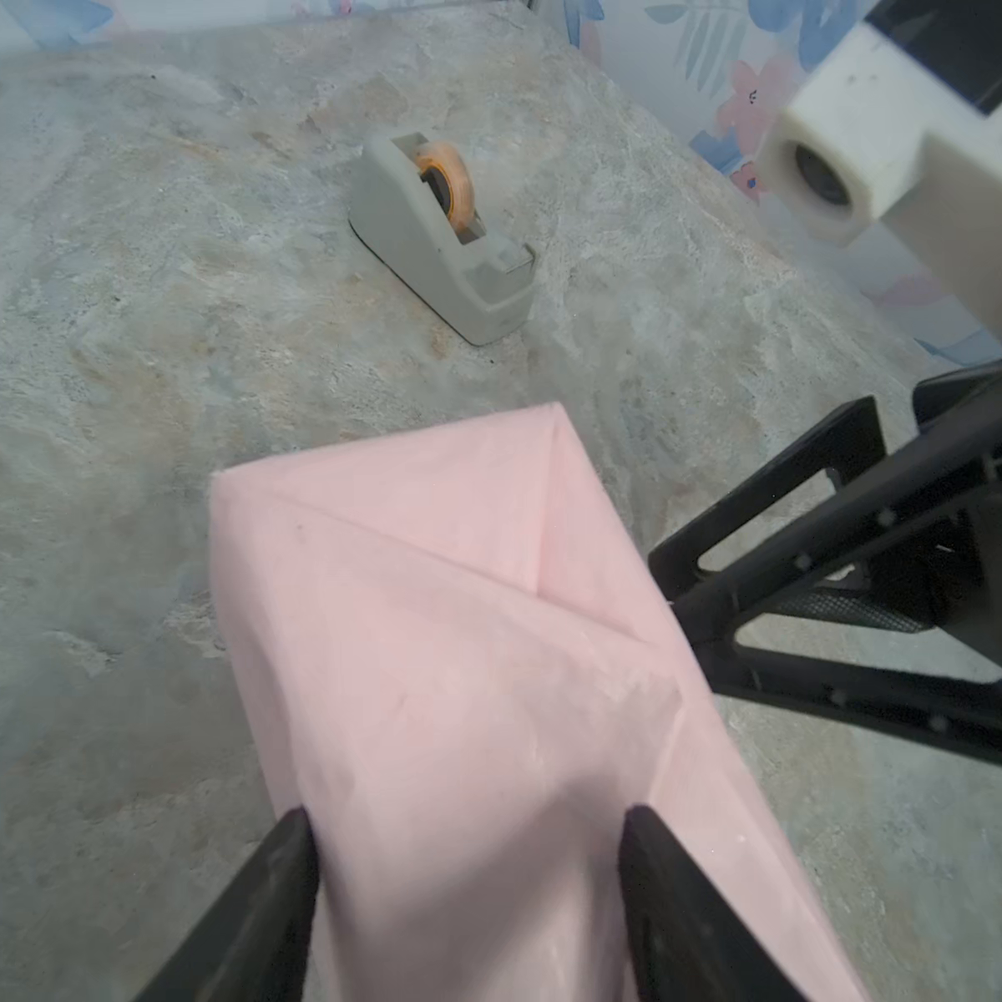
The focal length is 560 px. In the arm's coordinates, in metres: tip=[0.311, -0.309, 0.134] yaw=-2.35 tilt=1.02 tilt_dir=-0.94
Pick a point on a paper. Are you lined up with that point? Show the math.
Paper: at (473, 686)
Spot straight below the gripper: (469, 837)
Offset right in the image ≈ -0.001 m
Offset up in the image ≈ 0.021 m
Image right, in the arm's axes = (cos(yaw), sin(yaw)) = (cos(-2.35), sin(-2.35)) = (-0.703, -0.711)
Image up, in the arm's axes = (-sin(yaw), cos(yaw)) = (0.711, -0.703)
Move = offset right × image right + offset up × image up = -0.001 × (-0.703, -0.711) + 0.021 × (0.711, -0.703) = (0.016, -0.014) m
Target = tip + move = (0.311, -0.309) + (0.016, -0.014) = (0.327, -0.323) m
Distance to move = √(0.016² + (-0.014)²) = 0.021 m
Lined up (within 0.02 m)? 0.021 ≥ 0.02, so no
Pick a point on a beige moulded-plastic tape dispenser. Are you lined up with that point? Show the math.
Beige moulded-plastic tape dispenser: at (467, 269)
Spot straight below the gripper: (469, 837)
Offset right in the image ≈ 0.025 m
Offset up in the image ≈ 0.265 m
Image right, in the arm's axes = (cos(yaw), sin(yaw)) = (cos(-2.35), sin(-2.35)) = (-0.703, -0.711)
Image up, in the arm's axes = (-sin(yaw), cos(yaw)) = (0.711, -0.703)
Move = offset right × image right + offset up × image up = 0.025 × (-0.703, -0.711) + 0.265 × (0.711, -0.703) = (0.171, -0.204) m
Target = tip + move = (0.311, -0.309) + (0.171, -0.204) = (0.482, -0.513) m
Distance to move = √(0.171² + (-0.204)²) = 0.266 m
Lined up (within 0.02 m)? 0.266 ≥ 0.02, so no
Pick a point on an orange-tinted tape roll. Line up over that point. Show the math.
Orange-tinted tape roll: at (439, 158)
Spot straight below the gripper: (469, 837)
Offset right in the image ≈ 0.003 m
Offset up in the image ≈ 0.306 m
Image right, in the arm's axes = (cos(yaw), sin(yaw)) = (cos(-2.35), sin(-2.35)) = (-0.703, -0.711)
Image up, in the arm's axes = (-sin(yaw), cos(yaw)) = (0.711, -0.703)
Move = offset right × image right + offset up × image up = 0.003 × (-0.703, -0.711) + 0.306 × (0.711, -0.703) = (0.215, -0.217) m
Target = tip + move = (0.311, -0.309) + (0.215, -0.217) = (0.526, -0.526) m
Distance to move = √(0.215² + (-0.217)²) = 0.305 m
Lined up before the move (within 0.02 m)? 0.305 ≥ 0.02, so no
